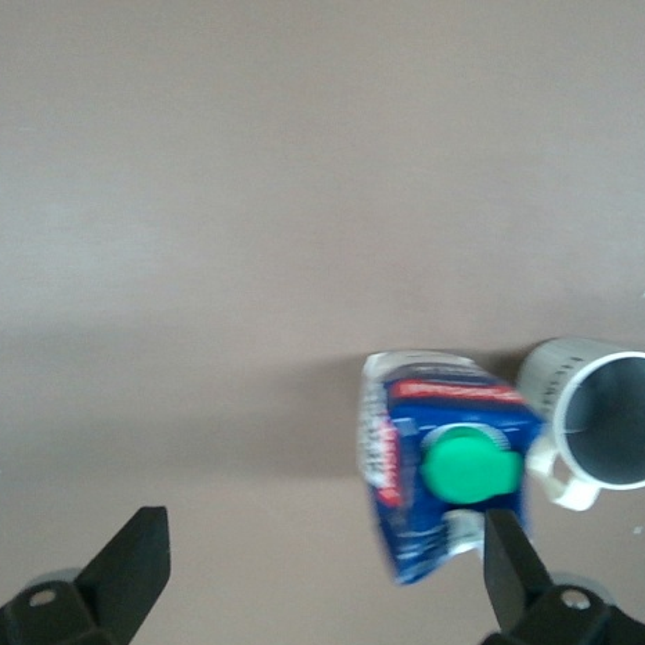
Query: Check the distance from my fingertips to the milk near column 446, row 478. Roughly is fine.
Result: roughly 7 cm
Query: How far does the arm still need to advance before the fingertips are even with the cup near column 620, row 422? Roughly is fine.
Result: roughly 21 cm
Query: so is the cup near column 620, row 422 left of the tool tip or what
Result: no
